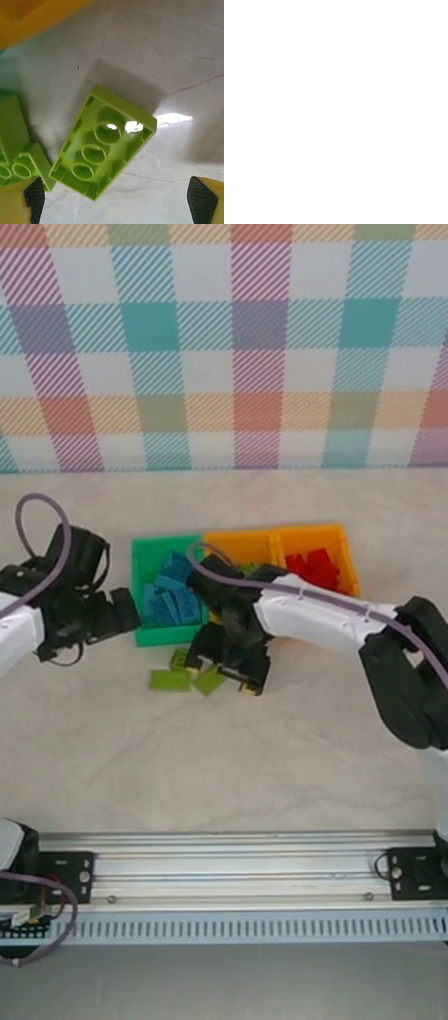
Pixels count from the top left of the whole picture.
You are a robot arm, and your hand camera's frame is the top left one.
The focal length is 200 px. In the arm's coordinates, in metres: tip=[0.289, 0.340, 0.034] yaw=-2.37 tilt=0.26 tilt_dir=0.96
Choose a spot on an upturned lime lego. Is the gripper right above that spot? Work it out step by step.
Upturned lime lego: pixel (102, 143)
Spot straight below the gripper: (119, 174)
Gap right in the image ≈ -0.009 m
Gap up in the image ≈ 0.018 m
Image right, in the arm's axes = (cos(yaw), sin(yaw)) = (cos(-2.37), sin(-2.37)) = (-0.717, -0.697)
Image up, in the arm's axes = (-sin(yaw), cos(yaw)) = (0.697, -0.717)
Move = gap right · image right + gap up · image up = -0.009 · (-0.717, -0.697) + 0.018 · (0.697, -0.717) = (0.019, -0.007) m
New position = tip + move = (0.289, 0.340) + (0.019, -0.007) = (0.308, 0.333) m
Length of the move = √(0.019² + (-0.007)²) = 0.02025 m
Lined up (within 0.02 m)? 0.02025 ≥ 0.02, so no
